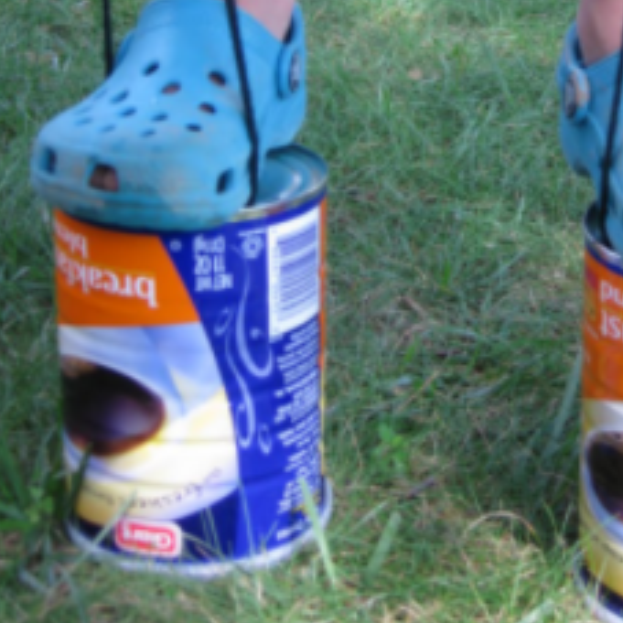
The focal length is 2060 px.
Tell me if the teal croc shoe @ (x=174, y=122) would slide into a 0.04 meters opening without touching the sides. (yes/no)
no
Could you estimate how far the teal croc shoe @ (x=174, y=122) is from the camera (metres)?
0.807 meters
